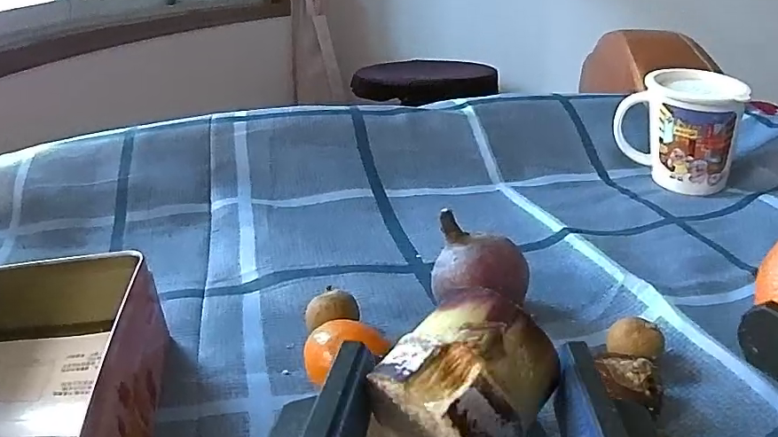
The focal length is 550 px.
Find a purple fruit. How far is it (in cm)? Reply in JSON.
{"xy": [475, 258], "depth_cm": 26.0}
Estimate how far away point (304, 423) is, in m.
0.087
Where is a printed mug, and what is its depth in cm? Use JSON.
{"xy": [697, 110], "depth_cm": 41.2}
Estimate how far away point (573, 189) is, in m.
0.454
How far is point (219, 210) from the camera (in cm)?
37.3
